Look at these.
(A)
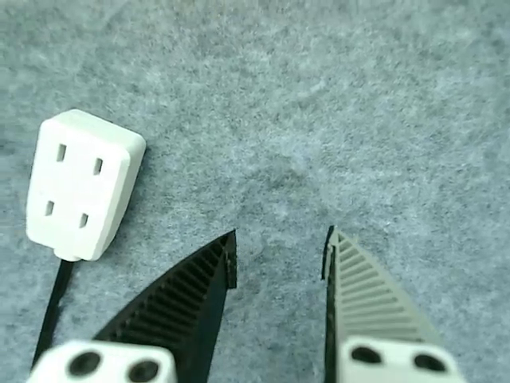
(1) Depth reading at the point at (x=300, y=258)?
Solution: The point at (x=300, y=258) sits about 6.1 inches away.
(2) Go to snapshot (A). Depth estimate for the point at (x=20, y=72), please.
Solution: Close to 5.1 inches.
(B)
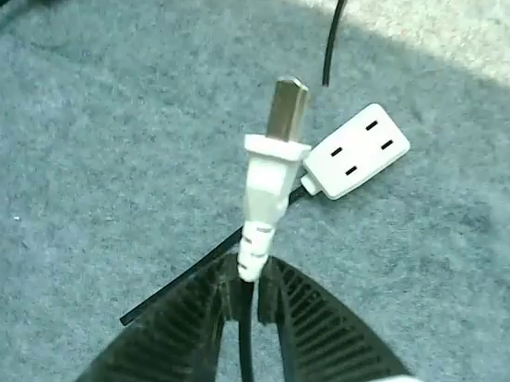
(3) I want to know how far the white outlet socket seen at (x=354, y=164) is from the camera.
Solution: It's 8.1 inches away.
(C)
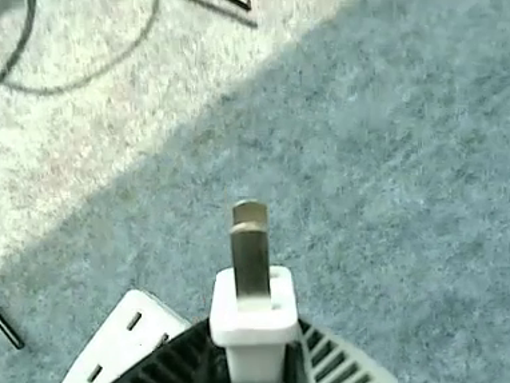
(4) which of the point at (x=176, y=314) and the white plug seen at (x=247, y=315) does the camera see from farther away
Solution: Farther: the point at (x=176, y=314)
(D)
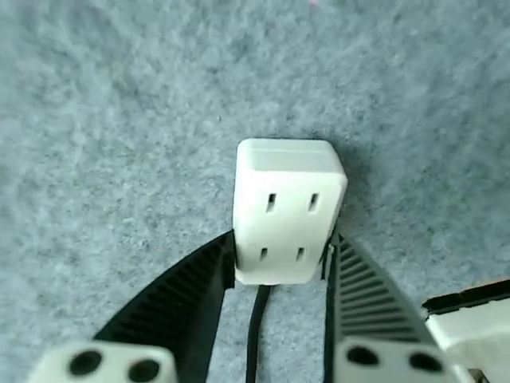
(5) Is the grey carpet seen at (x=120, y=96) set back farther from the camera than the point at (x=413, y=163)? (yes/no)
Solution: No
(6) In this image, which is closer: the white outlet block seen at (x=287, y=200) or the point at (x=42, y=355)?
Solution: The closer one is the white outlet block seen at (x=287, y=200).
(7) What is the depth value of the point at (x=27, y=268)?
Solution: 5.0 inches, roughly.
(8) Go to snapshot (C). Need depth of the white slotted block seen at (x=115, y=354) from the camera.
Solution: That's 8.2 inches.
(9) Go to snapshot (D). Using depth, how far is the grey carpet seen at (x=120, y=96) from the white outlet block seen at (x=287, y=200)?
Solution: 2.1 inches
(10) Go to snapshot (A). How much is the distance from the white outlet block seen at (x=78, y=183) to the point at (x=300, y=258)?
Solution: They're about 3.6 inches apart.
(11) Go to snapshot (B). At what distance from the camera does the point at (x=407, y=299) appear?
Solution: Maybe 9.0 inches.
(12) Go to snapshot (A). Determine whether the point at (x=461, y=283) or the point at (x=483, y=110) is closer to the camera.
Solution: The point at (x=483, y=110), I think.
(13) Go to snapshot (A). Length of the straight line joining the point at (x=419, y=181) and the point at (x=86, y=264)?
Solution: About 5.6 inches apart.
